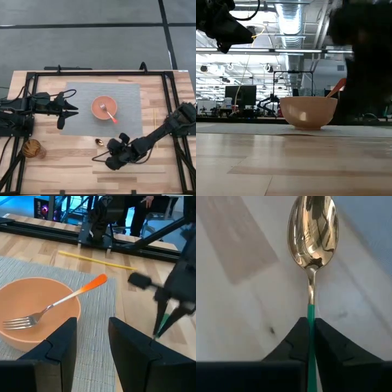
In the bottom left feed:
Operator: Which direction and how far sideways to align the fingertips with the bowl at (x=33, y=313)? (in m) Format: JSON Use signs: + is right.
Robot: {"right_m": -0.095}
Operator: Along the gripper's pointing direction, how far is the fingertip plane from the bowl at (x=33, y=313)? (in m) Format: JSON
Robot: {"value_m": 0.203}
